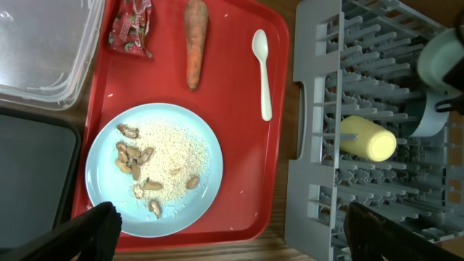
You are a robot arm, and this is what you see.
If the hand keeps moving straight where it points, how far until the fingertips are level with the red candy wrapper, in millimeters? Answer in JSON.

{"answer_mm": 260}

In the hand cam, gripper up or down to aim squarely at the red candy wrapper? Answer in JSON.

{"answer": "up"}

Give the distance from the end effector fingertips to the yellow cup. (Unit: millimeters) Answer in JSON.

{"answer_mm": 383}

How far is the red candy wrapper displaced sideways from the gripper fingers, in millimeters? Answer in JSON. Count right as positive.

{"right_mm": -137}

